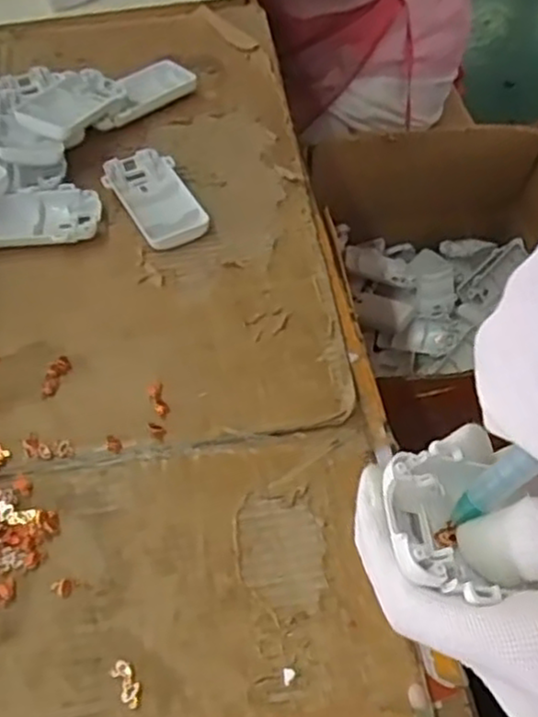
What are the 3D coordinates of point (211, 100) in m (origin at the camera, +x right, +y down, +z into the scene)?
(-0.044, -0.204, 0.594)

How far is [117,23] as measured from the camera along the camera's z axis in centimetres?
65.6

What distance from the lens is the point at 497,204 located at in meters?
0.88

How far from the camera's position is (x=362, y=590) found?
0.35 m

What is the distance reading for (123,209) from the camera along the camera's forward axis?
20.31 inches

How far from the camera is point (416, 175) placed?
830 millimetres

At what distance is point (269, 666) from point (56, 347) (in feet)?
0.78

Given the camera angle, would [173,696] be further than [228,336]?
No

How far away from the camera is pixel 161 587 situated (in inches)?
14.34

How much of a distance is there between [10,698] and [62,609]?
0.04m

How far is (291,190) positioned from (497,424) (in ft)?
1.20

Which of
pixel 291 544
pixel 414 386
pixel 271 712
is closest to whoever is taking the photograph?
pixel 271 712

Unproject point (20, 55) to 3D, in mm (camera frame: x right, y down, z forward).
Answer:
(-208, -253, 642)

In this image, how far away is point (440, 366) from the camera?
30.02 inches

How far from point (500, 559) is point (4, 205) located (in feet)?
1.39

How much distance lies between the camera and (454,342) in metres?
0.78

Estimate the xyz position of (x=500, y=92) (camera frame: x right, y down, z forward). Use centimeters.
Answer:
(50.4, -56.6, 155.3)

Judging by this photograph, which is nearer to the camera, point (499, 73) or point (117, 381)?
point (117, 381)

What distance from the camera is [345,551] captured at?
1.205 feet

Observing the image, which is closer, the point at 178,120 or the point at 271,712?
the point at 271,712

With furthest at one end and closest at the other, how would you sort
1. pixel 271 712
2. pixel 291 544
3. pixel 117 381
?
pixel 117 381
pixel 291 544
pixel 271 712

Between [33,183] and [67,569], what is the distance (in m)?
0.29

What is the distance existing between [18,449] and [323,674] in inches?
8.26
